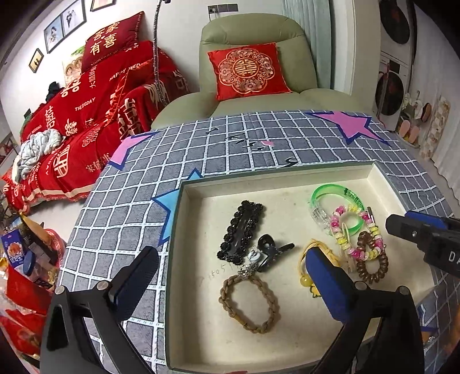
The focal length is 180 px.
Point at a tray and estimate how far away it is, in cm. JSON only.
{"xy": [205, 340], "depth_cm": 12.6}
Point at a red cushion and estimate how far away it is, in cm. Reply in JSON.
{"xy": [249, 70], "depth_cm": 79.3}
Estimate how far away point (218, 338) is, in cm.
12.7
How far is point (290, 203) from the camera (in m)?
0.219
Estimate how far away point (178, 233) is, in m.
0.185
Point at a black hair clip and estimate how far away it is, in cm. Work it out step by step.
Location: (243, 222)
Endpoints: (228, 227), (252, 236)
Size in the image = sqrt((252 - 228)^2 + (236 - 227)^2) = 26 px
True size: about 2.8 cm
Distance = focal length * true size / size in the image = 180 * 2.8 / 26 = 19.4 cm
